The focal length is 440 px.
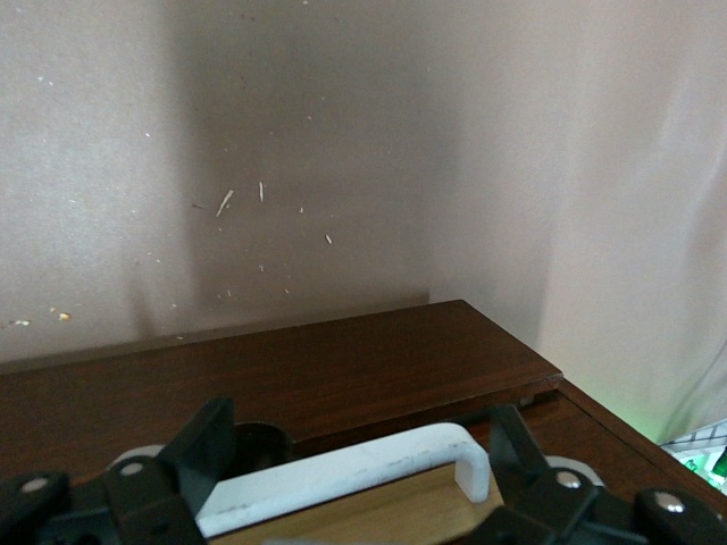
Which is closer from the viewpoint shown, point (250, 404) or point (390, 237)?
point (250, 404)

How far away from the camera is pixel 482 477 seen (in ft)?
0.503

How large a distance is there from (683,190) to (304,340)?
346 millimetres

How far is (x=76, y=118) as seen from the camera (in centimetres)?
21.0

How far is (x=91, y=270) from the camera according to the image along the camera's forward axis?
0.770ft

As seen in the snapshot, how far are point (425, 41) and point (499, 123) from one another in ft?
0.240

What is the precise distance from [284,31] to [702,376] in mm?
547

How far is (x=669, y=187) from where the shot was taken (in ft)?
1.205

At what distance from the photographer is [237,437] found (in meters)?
0.176

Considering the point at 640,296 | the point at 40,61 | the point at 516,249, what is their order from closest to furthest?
the point at 40,61 < the point at 516,249 < the point at 640,296

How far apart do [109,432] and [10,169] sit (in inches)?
5.26

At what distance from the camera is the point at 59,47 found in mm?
199

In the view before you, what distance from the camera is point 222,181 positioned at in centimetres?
24.2

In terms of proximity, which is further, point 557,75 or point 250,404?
point 557,75

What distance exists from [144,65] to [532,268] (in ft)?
0.944

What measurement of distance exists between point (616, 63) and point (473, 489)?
305 millimetres

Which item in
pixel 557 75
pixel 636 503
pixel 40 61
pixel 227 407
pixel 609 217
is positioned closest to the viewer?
pixel 636 503

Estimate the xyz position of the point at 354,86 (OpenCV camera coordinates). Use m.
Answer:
(-0.007, -0.109, 0.250)

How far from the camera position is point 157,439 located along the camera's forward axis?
0.181m

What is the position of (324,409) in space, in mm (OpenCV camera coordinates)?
(-19, 60, 201)

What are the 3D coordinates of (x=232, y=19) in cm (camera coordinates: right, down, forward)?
(-6.7, -12.9, 21.8)

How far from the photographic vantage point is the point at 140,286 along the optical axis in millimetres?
246

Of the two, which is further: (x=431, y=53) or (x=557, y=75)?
(x=557, y=75)
